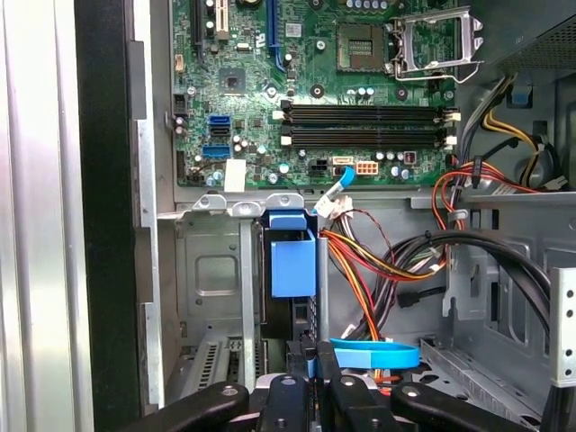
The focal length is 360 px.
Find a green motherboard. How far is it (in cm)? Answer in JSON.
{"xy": [255, 58], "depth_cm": 29.5}
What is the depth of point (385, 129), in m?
0.30
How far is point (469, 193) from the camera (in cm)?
29.8
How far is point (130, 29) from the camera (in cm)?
14.1
